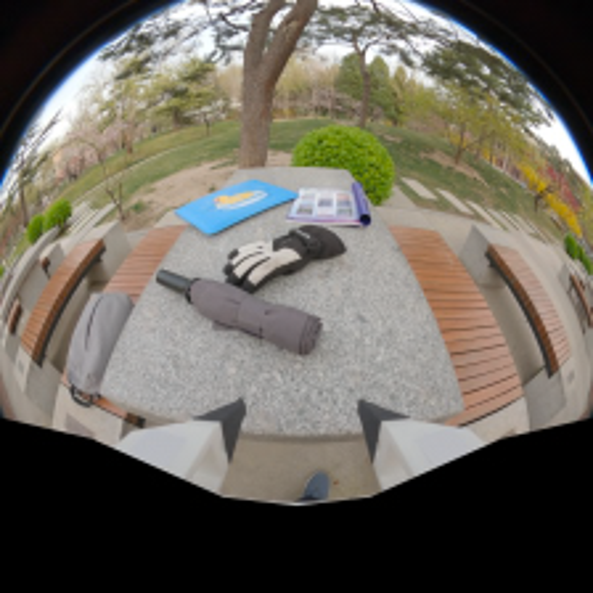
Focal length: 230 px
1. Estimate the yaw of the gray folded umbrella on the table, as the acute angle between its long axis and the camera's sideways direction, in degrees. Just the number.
25
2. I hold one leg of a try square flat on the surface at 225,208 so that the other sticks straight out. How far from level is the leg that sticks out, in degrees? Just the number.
85
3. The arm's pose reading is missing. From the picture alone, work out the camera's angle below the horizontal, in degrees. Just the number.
45
